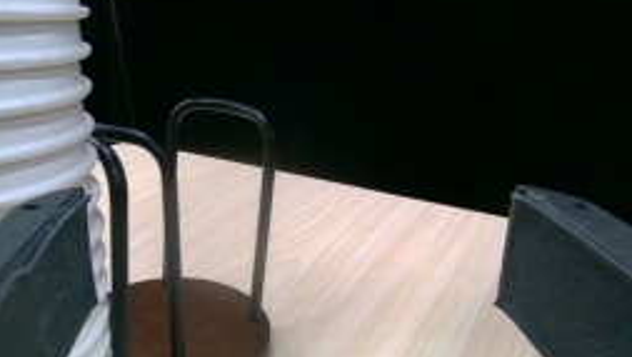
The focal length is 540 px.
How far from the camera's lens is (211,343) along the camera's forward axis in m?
0.28

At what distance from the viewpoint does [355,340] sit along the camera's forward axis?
1.023 ft

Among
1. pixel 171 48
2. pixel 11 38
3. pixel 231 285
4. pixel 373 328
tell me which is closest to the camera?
pixel 11 38

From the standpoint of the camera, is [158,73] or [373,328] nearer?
[373,328]

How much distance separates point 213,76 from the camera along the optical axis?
1.50m

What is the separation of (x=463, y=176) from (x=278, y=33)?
22.11 inches

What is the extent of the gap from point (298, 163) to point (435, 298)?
109.2 cm

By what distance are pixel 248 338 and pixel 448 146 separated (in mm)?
1021

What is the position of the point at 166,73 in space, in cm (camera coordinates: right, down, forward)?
(-45.2, -31.6, 158.6)

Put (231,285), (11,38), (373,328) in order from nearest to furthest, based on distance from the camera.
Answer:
(11,38)
(373,328)
(231,285)

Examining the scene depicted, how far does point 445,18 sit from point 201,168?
75.8cm

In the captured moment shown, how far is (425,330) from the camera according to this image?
329 mm

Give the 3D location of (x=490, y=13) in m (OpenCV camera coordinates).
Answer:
(0.338, -0.324, 1.116)

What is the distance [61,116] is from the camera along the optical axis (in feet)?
0.50

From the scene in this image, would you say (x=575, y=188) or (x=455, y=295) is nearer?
(x=455, y=295)

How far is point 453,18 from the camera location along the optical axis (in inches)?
45.34

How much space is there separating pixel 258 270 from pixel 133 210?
0.713 feet

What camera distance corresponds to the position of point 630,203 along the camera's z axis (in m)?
1.11

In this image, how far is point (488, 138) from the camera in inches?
46.94

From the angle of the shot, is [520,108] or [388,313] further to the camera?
[520,108]

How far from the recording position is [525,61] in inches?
43.79

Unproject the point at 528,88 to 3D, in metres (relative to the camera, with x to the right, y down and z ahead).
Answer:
(0.411, -0.177, 1.127)

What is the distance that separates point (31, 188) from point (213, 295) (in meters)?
0.19
